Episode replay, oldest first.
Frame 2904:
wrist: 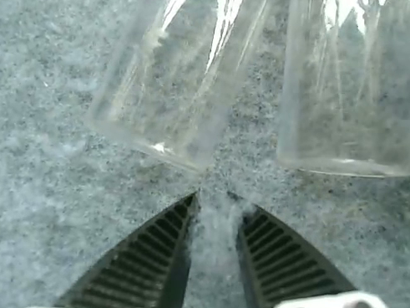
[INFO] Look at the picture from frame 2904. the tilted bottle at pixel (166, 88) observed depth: 143 mm
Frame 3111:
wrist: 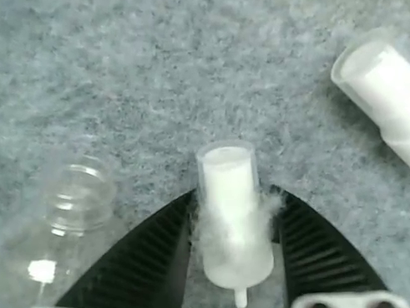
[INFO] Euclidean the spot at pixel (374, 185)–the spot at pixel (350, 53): 46 mm
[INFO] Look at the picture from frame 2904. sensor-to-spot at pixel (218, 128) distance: 140 mm
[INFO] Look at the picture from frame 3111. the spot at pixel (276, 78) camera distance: 108 mm
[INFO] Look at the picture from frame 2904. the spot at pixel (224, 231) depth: 129 mm
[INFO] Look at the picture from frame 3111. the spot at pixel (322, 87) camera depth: 109 mm
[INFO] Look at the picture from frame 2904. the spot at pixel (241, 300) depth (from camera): 133 mm
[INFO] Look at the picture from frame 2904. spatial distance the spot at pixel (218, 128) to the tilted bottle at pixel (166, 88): 25 mm
